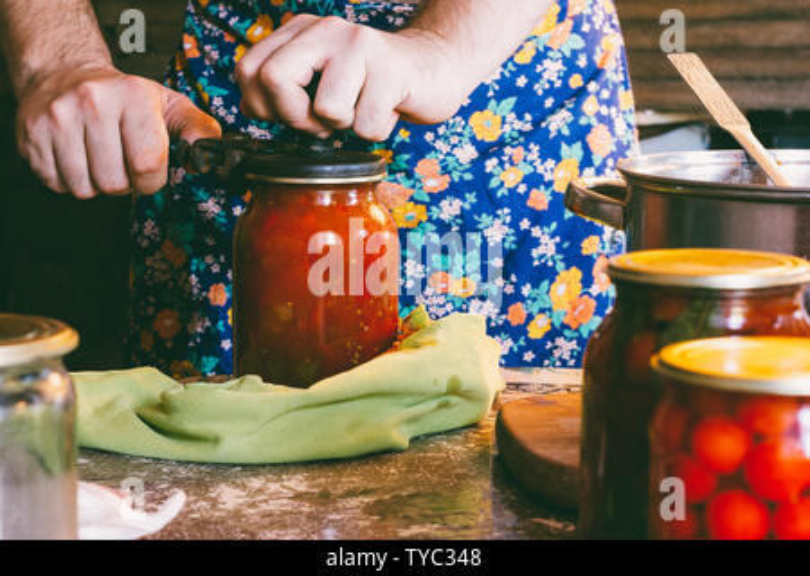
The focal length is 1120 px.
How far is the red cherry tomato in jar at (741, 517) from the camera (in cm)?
60.4
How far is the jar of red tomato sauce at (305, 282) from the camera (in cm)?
103.1
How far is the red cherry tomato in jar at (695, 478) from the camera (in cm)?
60.8
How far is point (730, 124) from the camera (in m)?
1.102
